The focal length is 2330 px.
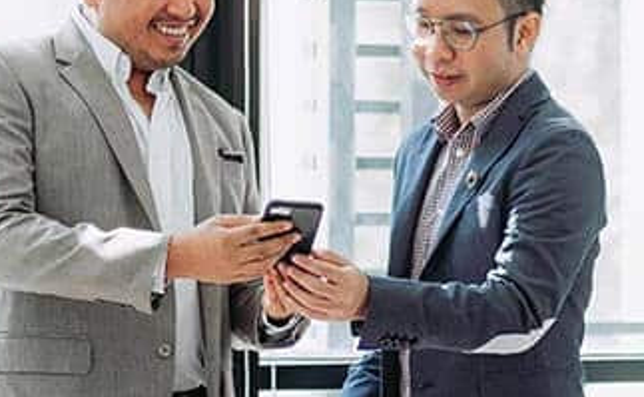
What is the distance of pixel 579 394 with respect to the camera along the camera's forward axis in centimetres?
430

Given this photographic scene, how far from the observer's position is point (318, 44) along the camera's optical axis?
5095 mm

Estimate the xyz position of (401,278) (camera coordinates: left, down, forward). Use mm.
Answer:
(-150, 150, 4375)

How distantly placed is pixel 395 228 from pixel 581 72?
3.67 ft

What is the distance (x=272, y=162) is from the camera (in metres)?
5.02

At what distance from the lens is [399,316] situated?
13.3 feet

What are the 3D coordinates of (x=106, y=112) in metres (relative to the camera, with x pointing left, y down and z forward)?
(0.38, -0.15, 4.14)

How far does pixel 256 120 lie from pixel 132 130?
829 mm

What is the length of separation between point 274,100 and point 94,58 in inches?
35.5

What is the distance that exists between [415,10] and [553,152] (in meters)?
0.39

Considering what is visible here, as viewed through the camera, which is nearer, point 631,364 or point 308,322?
point 308,322

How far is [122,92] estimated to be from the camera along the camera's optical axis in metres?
4.22

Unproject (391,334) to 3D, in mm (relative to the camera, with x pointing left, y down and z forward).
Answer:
(-122, 238, 4083)

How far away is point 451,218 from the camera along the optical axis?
4.25 meters

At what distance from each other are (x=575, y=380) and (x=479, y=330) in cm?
34

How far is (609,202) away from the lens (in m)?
5.40

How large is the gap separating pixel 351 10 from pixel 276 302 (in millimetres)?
1152

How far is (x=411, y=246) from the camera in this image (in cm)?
438

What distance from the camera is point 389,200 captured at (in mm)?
5144

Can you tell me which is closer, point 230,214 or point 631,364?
point 230,214
